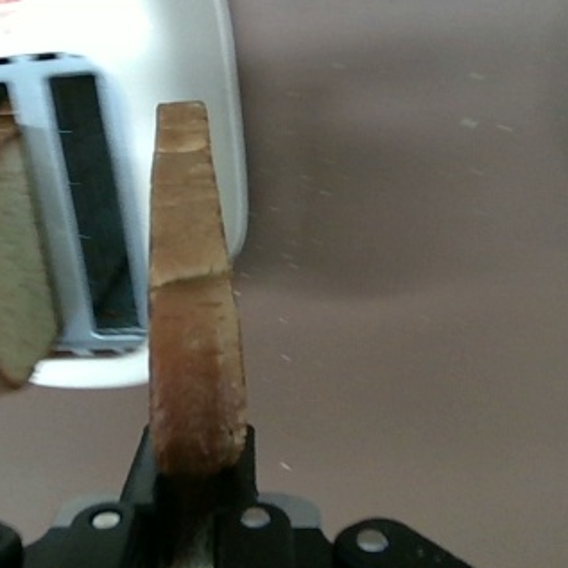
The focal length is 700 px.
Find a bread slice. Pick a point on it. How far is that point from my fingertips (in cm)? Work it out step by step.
Where the fingertips would meet: at (196, 463), depth ≈ 16.4 cm
Bread slice: at (196, 301), depth ≈ 13.6 cm
Forward = object depth − fingertip depth = 13.6 − 16.4 = -2.8 cm
Right of the fingertips ≈ 0.2 cm
Down from the fingertips ≈ -4.3 cm
Total distance = √(forward² + right² + down²) = √((-2.8)² + 0.2² + (-4.3)²) = 5.1 cm
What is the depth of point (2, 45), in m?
0.291
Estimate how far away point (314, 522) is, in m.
0.141
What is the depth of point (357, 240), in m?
0.477
